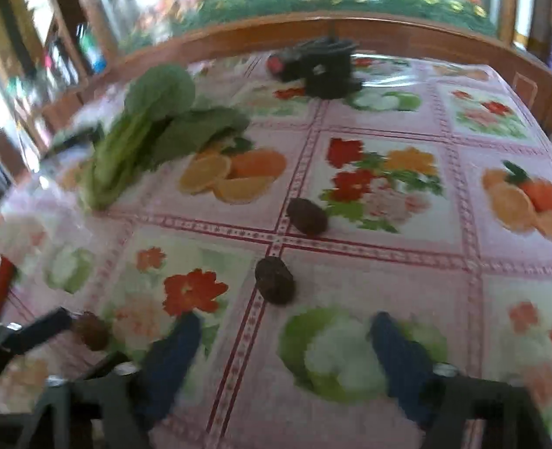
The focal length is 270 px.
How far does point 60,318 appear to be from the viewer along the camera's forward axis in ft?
0.45

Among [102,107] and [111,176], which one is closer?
[111,176]

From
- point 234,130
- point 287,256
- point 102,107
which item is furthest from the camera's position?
point 102,107

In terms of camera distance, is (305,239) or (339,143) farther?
(339,143)

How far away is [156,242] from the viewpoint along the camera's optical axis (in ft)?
0.58

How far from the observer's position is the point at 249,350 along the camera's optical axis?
0.12 metres

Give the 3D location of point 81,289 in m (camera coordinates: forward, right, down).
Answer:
(0.165, -0.153, 0.047)

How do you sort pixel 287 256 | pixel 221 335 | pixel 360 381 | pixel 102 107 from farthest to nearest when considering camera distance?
pixel 102 107 → pixel 287 256 → pixel 221 335 → pixel 360 381

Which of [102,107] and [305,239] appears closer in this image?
[305,239]

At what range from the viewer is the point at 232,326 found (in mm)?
134

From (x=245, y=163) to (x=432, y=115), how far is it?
18.4 cm

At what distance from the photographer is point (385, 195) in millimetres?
169

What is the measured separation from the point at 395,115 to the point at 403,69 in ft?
0.44

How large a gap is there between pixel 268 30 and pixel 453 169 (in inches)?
38.29

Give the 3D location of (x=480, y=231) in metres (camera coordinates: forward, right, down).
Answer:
(0.135, 0.129, 0.002)

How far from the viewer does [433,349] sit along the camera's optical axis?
105mm

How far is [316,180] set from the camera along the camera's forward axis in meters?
0.19

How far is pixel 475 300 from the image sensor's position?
0.369 feet

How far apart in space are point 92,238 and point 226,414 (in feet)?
0.60

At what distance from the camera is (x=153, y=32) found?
915mm

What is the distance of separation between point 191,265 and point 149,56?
126.9 centimetres

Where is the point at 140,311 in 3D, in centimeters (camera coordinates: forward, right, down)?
(14.7, -8.6, 5.3)

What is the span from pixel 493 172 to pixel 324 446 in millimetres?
218
